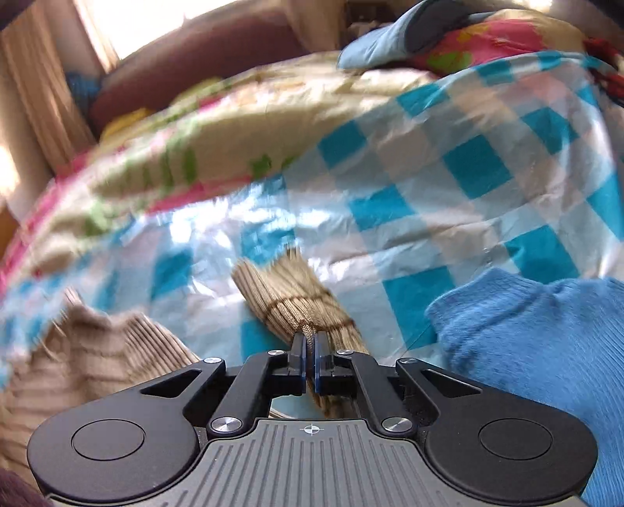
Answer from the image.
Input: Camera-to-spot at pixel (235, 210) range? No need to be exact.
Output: 326 millimetres from the camera.
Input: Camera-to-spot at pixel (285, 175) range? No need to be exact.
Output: 347 millimetres from the camera.
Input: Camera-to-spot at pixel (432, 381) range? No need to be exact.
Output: 79 millimetres from the camera.
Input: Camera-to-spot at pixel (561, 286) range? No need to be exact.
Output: 144 millimetres from the camera.
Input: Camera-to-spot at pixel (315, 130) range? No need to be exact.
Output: 334 millimetres from the camera.
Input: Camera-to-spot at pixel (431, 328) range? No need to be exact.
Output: 179 millimetres from the camera.
